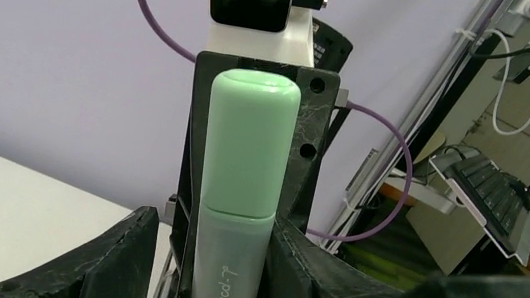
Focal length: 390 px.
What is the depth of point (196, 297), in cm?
13.8
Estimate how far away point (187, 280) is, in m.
0.145
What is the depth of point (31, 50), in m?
0.713
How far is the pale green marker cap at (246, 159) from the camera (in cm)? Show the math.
Physical size ≈ 4.2 cm
Edge pixels: (238, 215), (259, 71)
Apparent size = sqrt((259 - 238)^2 + (215 - 71)^2) = 146 px
Distance from the camera = focal length * physical size / apparent size = 390 * 4.2 / 146 = 11.2 cm
